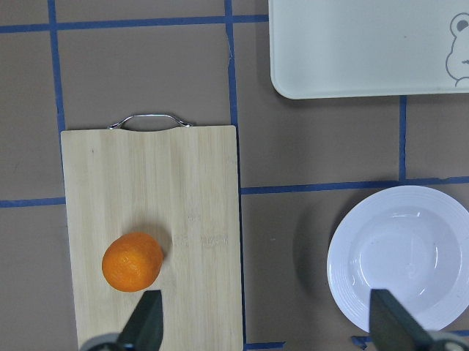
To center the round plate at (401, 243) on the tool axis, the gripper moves 9.1 inches right and 3.0 inches down.
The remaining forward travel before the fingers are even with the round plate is 13.2 inches.
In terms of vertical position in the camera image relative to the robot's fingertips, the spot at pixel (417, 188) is further up.
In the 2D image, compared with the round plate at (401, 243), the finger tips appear lower.
